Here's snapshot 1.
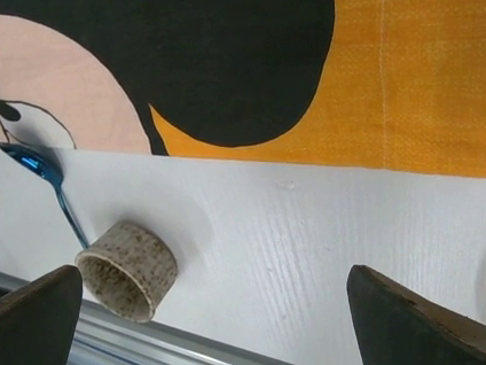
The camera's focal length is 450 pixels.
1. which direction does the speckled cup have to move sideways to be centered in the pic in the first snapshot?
Right.
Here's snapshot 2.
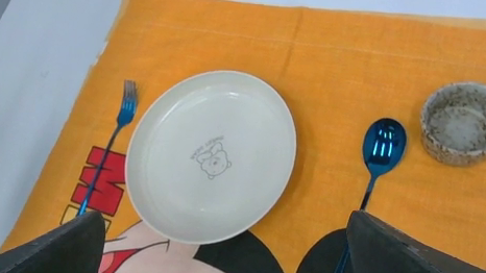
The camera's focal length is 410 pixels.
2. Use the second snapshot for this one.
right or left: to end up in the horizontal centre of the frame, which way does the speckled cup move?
Left.
